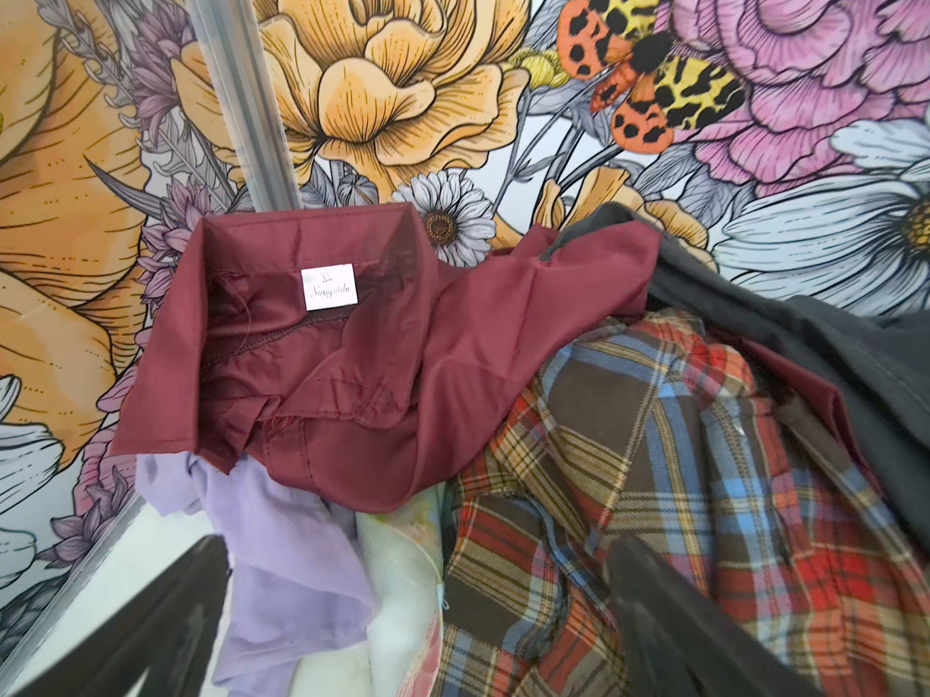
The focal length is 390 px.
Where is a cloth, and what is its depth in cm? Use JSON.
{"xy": [365, 395], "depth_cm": 24.4}
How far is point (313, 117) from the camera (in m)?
0.413
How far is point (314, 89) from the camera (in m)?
0.395
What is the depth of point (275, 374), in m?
0.242
